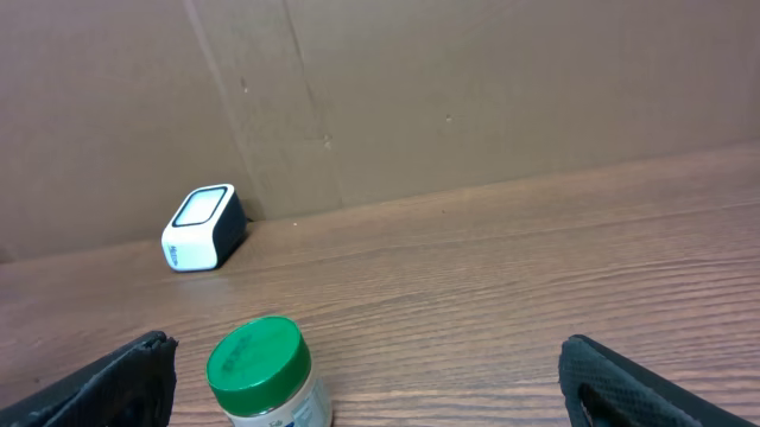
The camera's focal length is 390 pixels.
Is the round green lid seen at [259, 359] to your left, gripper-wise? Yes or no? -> Yes
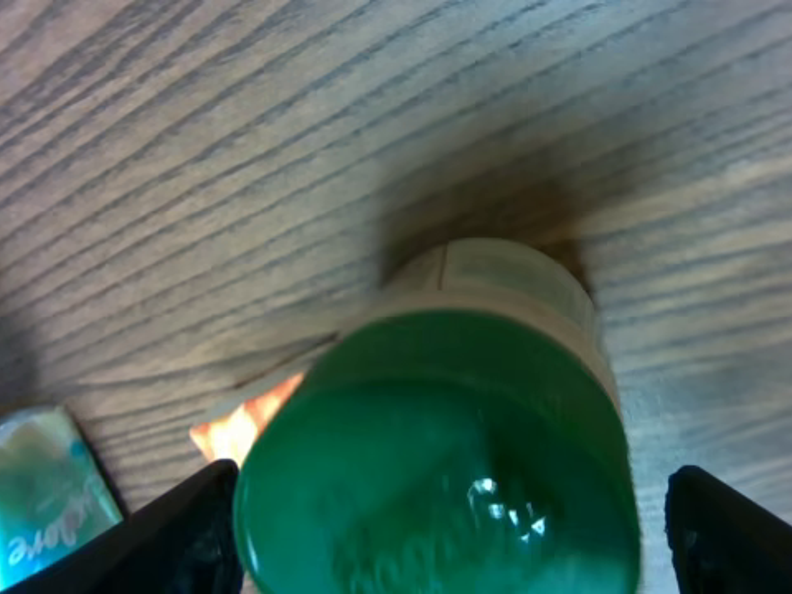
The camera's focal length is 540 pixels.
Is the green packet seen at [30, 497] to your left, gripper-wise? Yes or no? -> Yes
